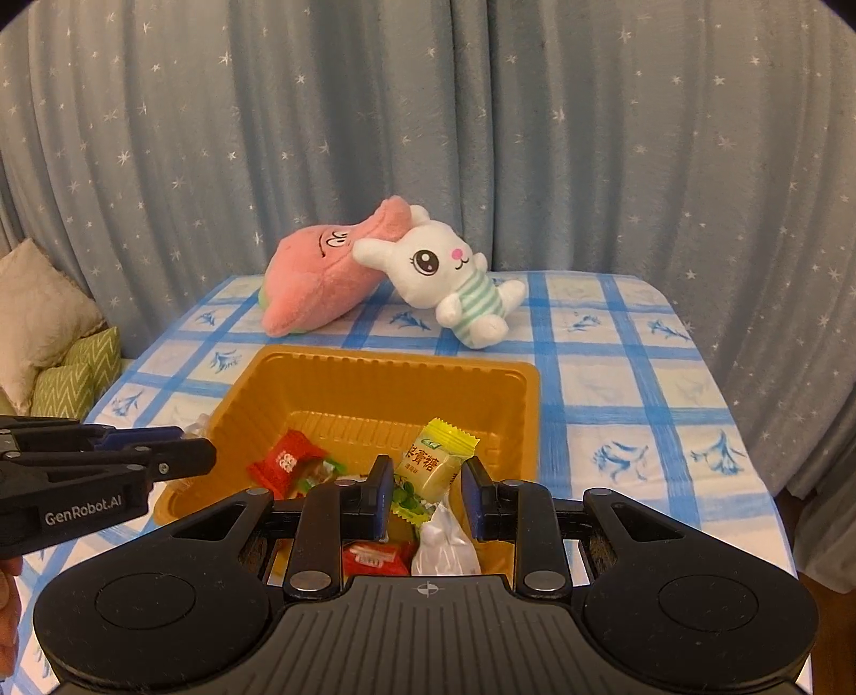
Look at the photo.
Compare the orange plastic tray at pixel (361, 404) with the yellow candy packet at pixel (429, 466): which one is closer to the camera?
The yellow candy packet

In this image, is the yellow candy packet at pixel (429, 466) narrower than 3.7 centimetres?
Yes

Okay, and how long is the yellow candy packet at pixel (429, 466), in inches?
1.5 inches

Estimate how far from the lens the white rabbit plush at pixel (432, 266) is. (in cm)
40.8 centimetres

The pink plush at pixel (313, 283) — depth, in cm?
45.2 centimetres

